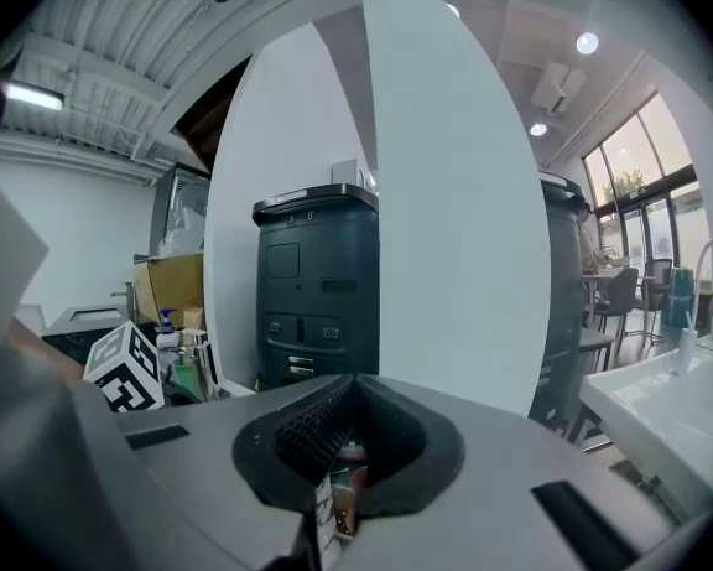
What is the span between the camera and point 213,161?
173.2 cm

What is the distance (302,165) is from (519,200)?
4.961ft

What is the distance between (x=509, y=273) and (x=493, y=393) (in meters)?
0.150

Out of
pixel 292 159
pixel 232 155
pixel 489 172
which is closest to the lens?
pixel 489 172

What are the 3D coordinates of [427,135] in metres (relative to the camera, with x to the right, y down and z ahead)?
(0.093, -0.195, 0.197)

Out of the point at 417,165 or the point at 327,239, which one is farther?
the point at 327,239

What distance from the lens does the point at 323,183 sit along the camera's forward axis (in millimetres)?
1612

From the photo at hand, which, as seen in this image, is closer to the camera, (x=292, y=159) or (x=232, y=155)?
(x=232, y=155)

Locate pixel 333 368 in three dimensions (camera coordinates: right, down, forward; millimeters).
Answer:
(-78, 286, 612)

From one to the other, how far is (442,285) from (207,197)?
2027 millimetres

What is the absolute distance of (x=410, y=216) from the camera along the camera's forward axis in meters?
0.212

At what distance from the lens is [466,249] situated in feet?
0.636

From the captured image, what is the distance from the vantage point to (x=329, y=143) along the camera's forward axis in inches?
66.87

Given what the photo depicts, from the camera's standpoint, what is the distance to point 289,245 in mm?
651

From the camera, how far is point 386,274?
0.737 ft

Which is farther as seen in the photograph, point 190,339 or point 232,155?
point 232,155

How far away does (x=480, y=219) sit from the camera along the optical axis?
186mm

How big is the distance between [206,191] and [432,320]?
2057 millimetres

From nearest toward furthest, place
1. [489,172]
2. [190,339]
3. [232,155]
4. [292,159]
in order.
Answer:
[489,172] < [190,339] < [232,155] < [292,159]

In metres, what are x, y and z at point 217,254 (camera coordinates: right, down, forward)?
(-0.614, -0.136, 0.709)

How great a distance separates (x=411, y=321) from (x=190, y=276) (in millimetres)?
965

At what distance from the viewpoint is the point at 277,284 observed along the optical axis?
0.671 m

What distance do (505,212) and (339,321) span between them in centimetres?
52.6
